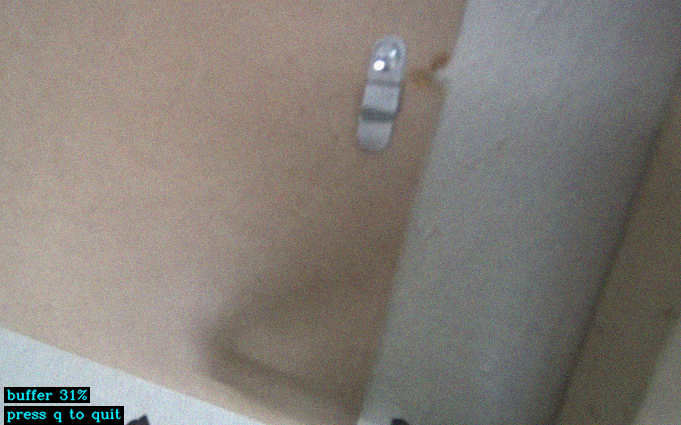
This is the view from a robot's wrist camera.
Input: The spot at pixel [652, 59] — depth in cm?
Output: 8.8 centimeters.
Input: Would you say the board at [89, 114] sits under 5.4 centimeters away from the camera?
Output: Nope.
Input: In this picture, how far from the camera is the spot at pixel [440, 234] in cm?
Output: 9.7 centimeters.
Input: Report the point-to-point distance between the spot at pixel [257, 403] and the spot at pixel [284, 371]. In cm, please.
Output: 1.5 centimeters.
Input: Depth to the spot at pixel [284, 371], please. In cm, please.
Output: 10.8 centimeters.
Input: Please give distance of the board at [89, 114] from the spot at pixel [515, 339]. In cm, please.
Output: 12.8 centimeters.
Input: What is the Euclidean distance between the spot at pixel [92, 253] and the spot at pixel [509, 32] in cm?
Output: 12.4 centimeters.
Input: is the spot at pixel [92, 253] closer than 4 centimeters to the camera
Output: Nope.
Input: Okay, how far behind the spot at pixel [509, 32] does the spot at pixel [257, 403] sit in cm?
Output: 2.3 centimeters.
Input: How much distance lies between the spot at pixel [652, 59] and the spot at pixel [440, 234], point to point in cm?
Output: 5.0 centimeters.
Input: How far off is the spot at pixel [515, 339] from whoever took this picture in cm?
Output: 10.0 centimeters.
